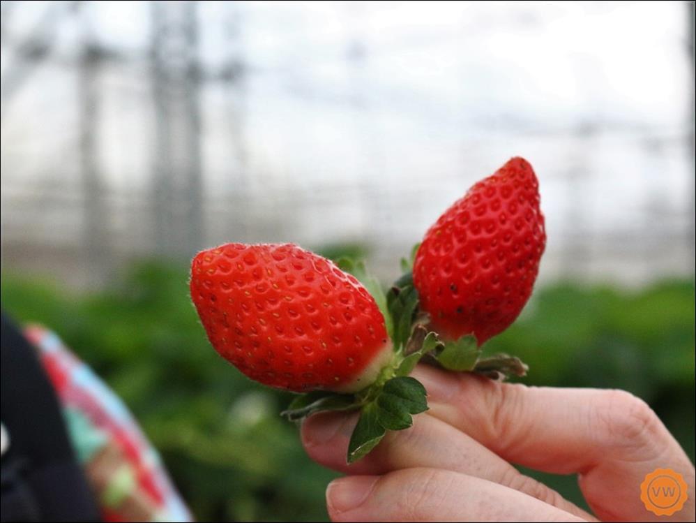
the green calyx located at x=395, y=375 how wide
4 centimeters

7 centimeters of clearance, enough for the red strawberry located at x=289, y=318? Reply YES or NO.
YES

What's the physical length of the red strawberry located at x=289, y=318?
5 centimeters

